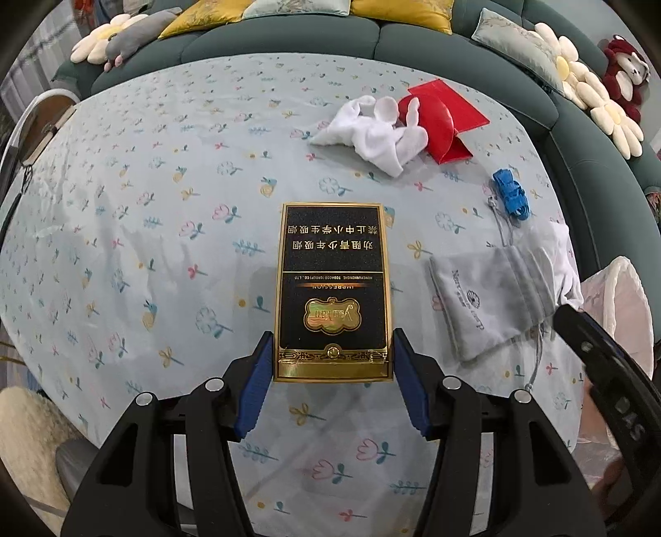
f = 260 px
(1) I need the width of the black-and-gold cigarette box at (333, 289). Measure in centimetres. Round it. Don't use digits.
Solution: Five centimetres.
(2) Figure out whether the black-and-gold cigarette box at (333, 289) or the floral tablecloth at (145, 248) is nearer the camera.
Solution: The black-and-gold cigarette box.
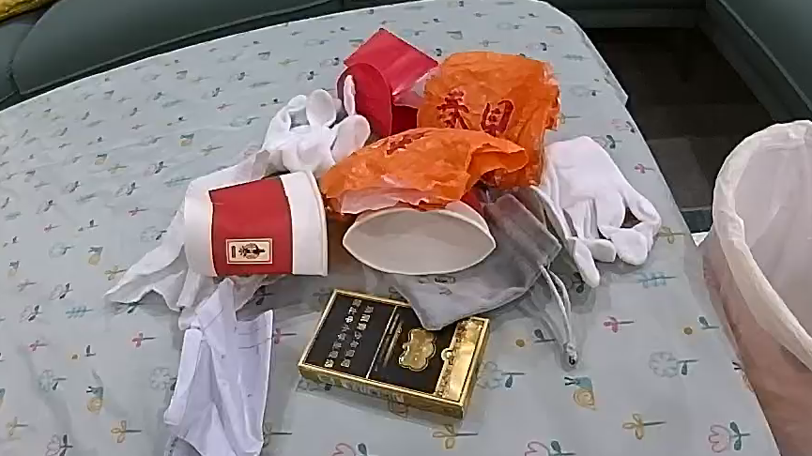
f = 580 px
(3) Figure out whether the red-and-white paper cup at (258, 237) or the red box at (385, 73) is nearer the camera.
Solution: The red-and-white paper cup.
